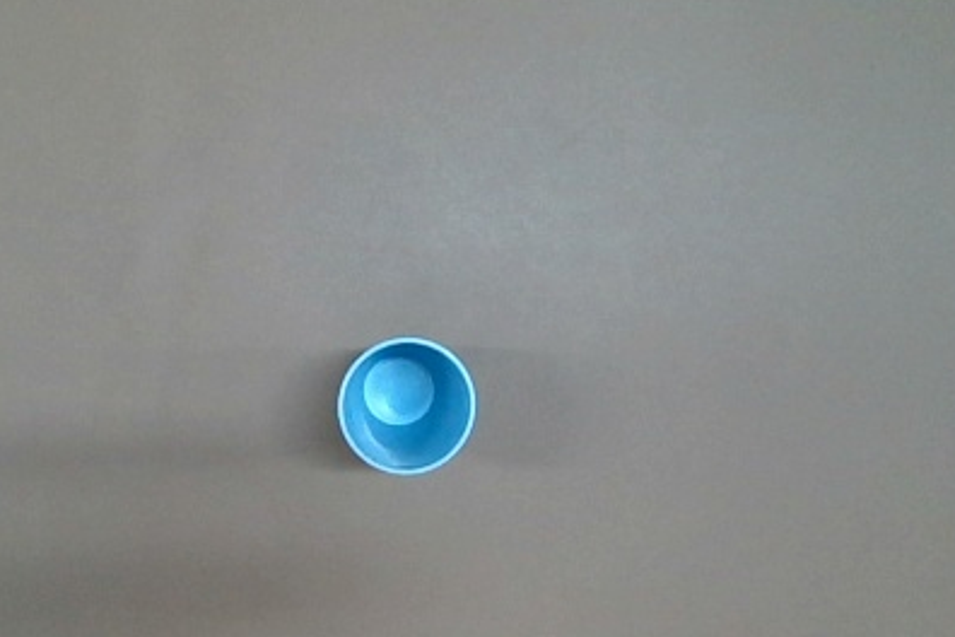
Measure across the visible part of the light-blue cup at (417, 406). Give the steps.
True span ≈ 8.7 cm
Endpoints: (338, 406), (476, 406)
Span in pixels = 476 − 338 = 138 px
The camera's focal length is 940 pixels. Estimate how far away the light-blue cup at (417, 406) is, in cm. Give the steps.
Distance = focal length × true span / span in pixels = 940 × 8.7 / 138 = 59.3 cm
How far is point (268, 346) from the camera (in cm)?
63.5
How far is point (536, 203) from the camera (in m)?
0.620
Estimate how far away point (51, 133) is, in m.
0.612
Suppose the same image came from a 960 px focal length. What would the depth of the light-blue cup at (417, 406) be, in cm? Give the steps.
Distance = focal length × true span / span in pixels = 960 × 8.7 / 138 = 60.5 cm
